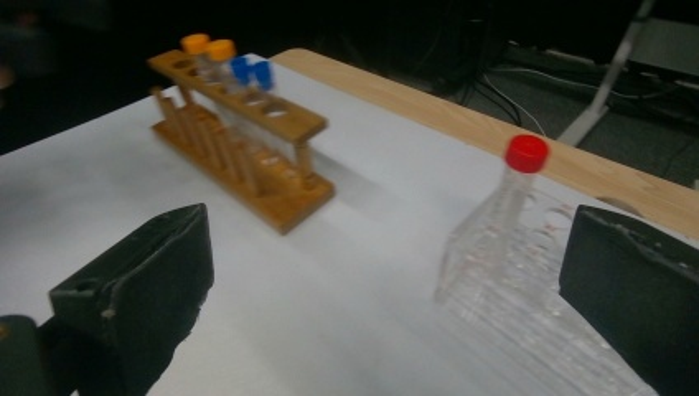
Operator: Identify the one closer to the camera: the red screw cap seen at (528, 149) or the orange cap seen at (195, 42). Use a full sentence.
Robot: Comparing the red screw cap seen at (528, 149) and the orange cap seen at (195, 42), the smaller distance from the camera belongs to the red screw cap.
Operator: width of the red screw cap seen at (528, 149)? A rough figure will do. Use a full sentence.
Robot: The real-world width of the red screw cap seen at (528, 149) is close to 2 cm.
